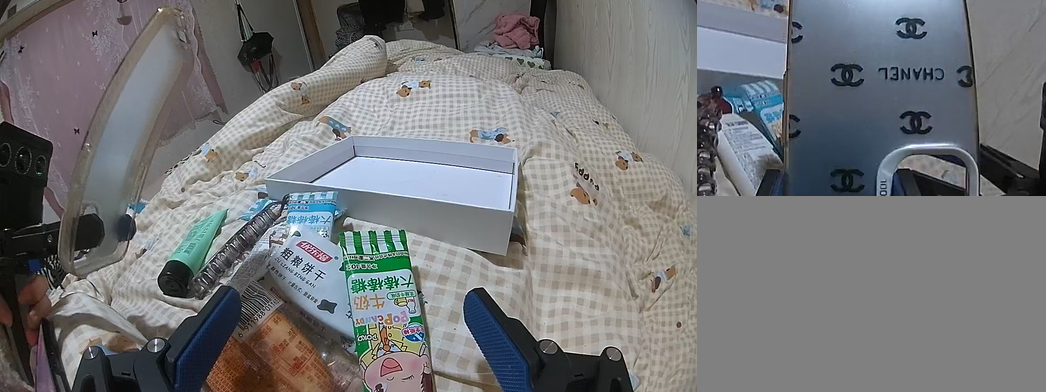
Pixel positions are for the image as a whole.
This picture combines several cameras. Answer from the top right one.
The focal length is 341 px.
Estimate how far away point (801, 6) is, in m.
0.13
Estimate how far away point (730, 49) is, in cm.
41.0
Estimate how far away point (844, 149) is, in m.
0.12
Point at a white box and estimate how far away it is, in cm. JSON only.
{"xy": [702, 43], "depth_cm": 39.1}
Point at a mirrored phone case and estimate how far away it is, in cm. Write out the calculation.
Pixel: (878, 59)
Edges: (786, 78), (974, 74)
Apparent size = sqrt((974 - 786)^2 + (78 - 74)^2) = 188 px
True size: about 7.2 cm
Distance from the camera = focal length * true size / apparent size = 341 * 7.2 / 188 = 13.1 cm
